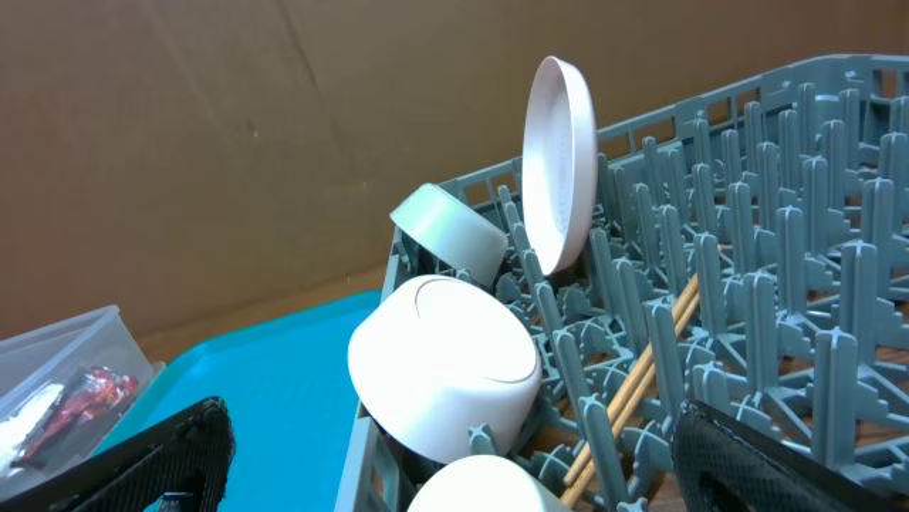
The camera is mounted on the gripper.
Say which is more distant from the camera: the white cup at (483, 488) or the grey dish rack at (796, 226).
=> the grey dish rack
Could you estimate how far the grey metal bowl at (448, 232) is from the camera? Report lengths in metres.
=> 0.393 metres
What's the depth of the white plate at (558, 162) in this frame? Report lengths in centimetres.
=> 43.9 centimetres
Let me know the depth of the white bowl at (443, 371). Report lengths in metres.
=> 0.232 metres
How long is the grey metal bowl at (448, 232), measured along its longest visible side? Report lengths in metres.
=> 0.103 metres
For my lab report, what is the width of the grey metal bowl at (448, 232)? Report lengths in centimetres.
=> 5.3 centimetres
